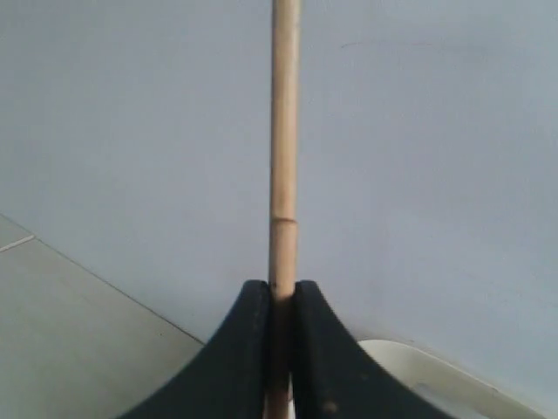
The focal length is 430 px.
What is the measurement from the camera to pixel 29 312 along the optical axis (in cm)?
53.4

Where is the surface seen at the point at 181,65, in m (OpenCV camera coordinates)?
(-0.083, -0.110, 0.375)

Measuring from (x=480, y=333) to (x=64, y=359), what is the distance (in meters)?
0.42

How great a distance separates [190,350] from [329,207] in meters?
0.27

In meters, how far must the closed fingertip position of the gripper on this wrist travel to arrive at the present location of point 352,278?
0.24

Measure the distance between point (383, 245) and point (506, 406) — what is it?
0.14 meters

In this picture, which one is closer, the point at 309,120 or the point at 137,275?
the point at 309,120

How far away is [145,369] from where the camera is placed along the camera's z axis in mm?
471

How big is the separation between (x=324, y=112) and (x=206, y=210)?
17.1 centimetres

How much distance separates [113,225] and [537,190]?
449mm

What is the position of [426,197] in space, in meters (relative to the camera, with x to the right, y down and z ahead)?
(0.101, 0.004, 0.291)

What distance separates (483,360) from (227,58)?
295mm

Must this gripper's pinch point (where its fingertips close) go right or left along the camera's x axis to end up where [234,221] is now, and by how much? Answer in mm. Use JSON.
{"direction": "left", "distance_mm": 43}

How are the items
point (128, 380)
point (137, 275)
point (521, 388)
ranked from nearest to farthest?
point (521, 388), point (128, 380), point (137, 275)

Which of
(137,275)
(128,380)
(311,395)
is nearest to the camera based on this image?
(311,395)

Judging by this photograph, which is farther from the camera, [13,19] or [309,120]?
[13,19]

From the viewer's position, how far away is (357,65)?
28.6 cm

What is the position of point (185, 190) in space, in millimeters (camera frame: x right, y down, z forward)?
(-92, -1, 431)

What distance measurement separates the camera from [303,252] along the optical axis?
0.37 metres

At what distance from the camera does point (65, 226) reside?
1.973 ft

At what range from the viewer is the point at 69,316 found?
1.751 feet

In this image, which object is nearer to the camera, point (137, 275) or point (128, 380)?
point (128, 380)

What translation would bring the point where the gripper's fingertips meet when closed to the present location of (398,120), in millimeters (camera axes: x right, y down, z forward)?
(78, -81, 164)

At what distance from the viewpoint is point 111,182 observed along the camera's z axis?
0.50 metres

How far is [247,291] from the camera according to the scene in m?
0.11

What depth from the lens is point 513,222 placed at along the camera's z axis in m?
0.27

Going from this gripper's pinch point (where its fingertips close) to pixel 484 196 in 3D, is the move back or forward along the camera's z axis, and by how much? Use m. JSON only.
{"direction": "forward", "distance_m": 0.150}
